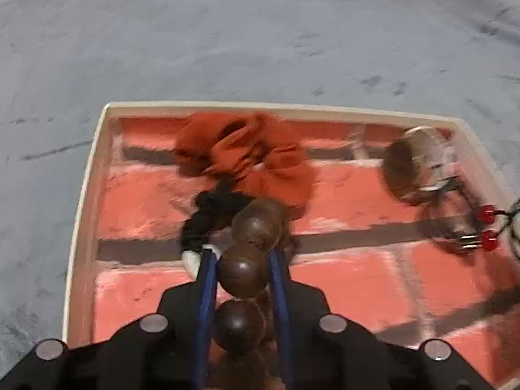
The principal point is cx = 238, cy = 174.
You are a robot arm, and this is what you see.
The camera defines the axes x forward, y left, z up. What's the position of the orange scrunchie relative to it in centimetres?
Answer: [20.8, 1.5, 1.3]
